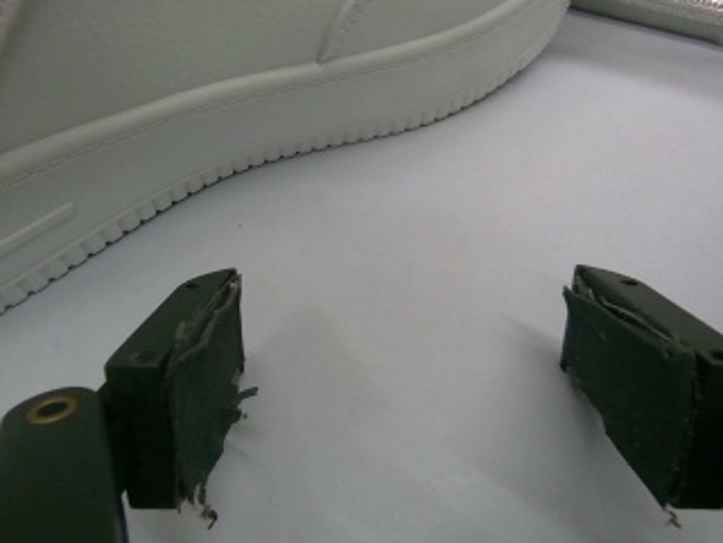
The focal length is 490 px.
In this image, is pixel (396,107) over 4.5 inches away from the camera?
Yep
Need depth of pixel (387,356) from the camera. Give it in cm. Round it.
11 centimetres
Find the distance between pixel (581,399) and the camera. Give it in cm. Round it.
10 centimetres
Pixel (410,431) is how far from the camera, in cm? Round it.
10 centimetres
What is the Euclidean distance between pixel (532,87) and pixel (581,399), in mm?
119 millimetres
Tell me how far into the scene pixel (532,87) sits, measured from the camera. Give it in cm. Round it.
17 centimetres
